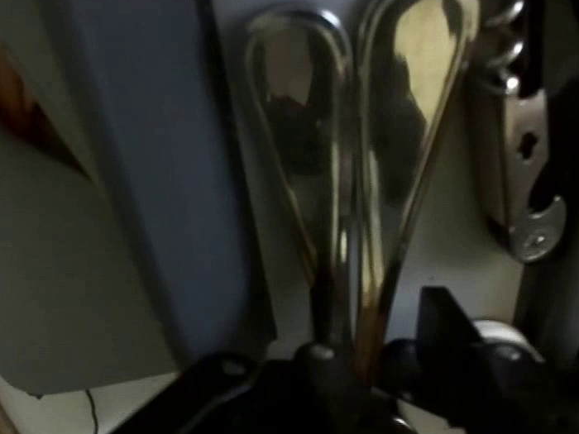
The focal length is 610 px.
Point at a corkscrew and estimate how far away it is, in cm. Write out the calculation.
Location: (508, 102)
Opposite edges: (470, 116), (547, 110)
Span in pixels = sqrt((547 - 470)^2 + (116 - 110)^2) = 77 px
Physical span: about 1.7 cm
Depth = focal length * physical span / span in pixels = 610 * 1.7 / 77 = 13.5 cm
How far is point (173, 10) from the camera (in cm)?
11.1
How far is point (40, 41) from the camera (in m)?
0.118
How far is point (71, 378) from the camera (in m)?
0.185
